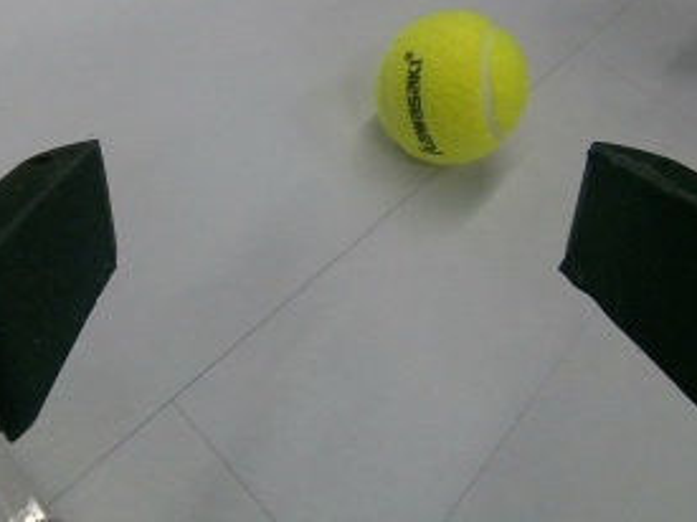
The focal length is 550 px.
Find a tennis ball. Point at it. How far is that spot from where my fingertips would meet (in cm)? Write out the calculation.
Where the fingertips would meet: pixel (331, 194), depth ~ 10.8 cm
Tennis ball: pixel (449, 92), depth ~ 21.9 cm
Forward = object depth - fingertip depth = 21.9 - 10.8 = 11.1 cm
Right of the fingertips ~ 5.2 cm
Down from the fingertips ~ -4.6 cm
Straight-line distance = sqrt(forward**2 + right**2 + down**2) = sqrt(11.1**2 + 5.2**2 + (-4.6)**2) = 13.1 cm
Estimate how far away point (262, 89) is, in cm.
27.7
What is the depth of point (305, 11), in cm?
31.7
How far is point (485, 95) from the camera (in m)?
0.219
